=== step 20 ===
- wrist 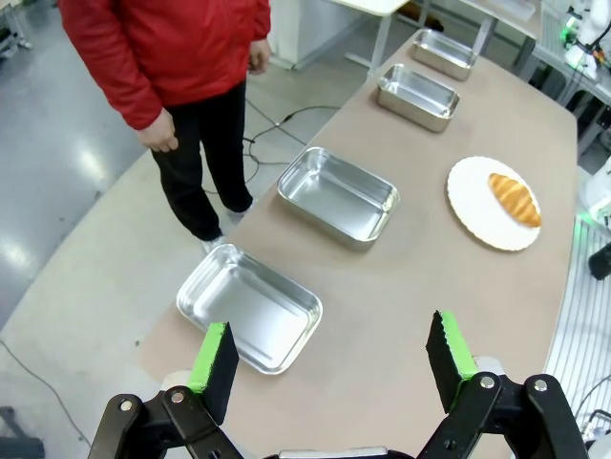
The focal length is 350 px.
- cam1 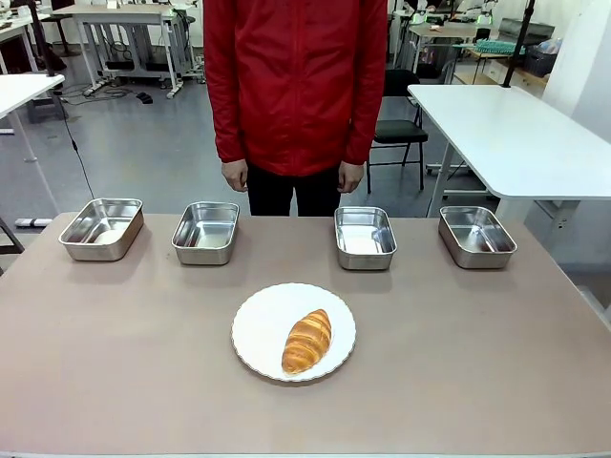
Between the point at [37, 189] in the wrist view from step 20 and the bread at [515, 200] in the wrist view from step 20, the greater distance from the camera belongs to the point at [37, 189] in the wrist view from step 20.
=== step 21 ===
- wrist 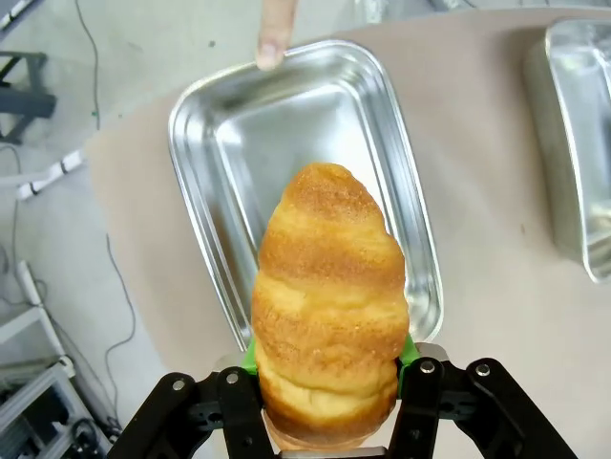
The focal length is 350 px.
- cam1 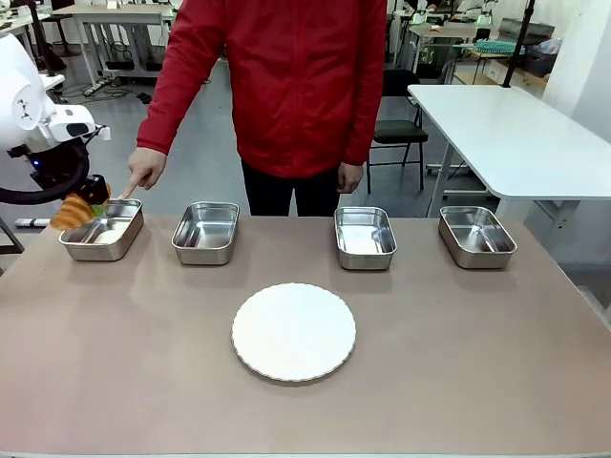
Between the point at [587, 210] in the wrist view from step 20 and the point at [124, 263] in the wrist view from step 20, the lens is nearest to the point at [587, 210] in the wrist view from step 20.
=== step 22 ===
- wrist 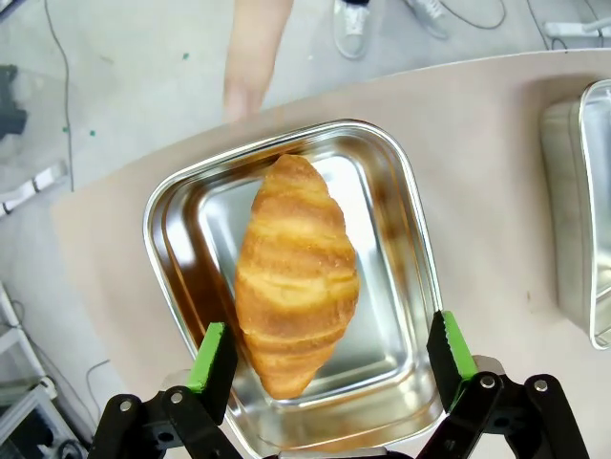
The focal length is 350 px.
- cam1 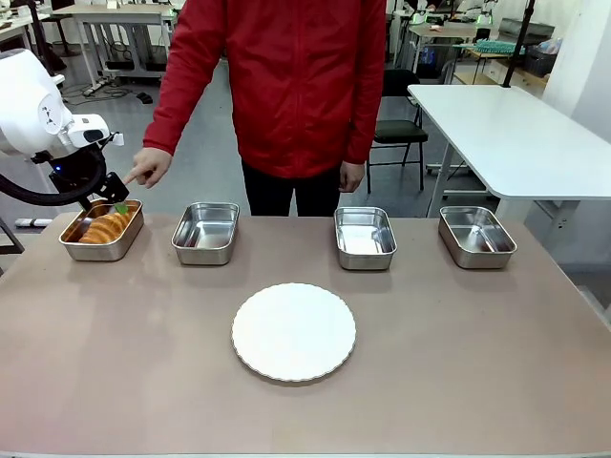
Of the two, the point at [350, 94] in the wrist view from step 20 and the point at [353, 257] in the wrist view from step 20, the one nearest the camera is the point at [353, 257] in the wrist view from step 20.
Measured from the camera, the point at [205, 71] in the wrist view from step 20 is twenty-seven inches away.
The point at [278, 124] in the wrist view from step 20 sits seventy-five inches from the camera.
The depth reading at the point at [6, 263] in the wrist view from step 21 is forty-nine inches.
